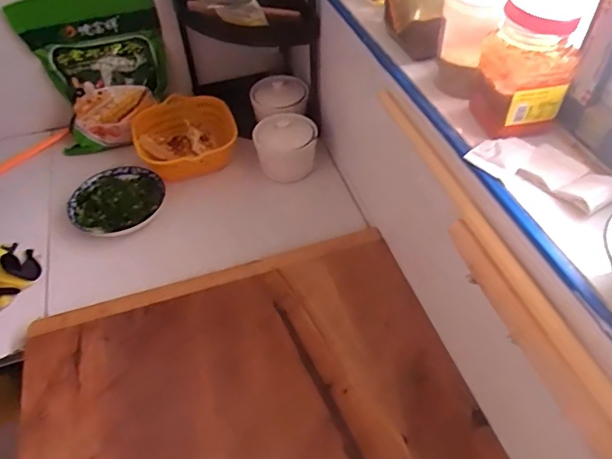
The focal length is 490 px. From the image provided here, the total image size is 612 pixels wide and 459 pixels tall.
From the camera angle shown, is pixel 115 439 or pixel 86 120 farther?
pixel 86 120

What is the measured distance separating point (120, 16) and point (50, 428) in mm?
810

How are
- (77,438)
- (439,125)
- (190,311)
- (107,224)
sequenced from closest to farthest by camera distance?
(439,125)
(77,438)
(190,311)
(107,224)

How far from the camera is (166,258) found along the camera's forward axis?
942mm

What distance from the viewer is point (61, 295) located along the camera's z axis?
0.871 m

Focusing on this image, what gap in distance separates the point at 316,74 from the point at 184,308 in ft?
1.847

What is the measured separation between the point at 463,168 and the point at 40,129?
1.059m

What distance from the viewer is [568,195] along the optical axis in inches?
18.52

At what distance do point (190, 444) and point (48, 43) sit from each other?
853mm

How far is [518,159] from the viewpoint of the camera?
513 millimetres

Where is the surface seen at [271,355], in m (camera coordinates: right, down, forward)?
(-0.050, 0.184, 0.712)

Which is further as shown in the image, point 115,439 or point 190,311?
point 190,311

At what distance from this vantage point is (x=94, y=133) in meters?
1.074

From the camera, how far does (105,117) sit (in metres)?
1.063

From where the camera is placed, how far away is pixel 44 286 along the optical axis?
2.838 ft

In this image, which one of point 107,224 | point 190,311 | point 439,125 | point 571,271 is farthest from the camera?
point 107,224

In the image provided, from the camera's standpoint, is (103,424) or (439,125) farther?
(103,424)

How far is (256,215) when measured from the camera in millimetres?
989

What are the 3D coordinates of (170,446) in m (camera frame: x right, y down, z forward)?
(-0.181, 0.290, 0.654)

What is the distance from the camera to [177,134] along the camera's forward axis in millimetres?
1051

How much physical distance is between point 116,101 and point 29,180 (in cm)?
26.3

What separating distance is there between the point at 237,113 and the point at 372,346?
2.487 feet

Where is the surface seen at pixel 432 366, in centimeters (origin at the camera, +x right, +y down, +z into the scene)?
(18.0, 19.4, 68.7)
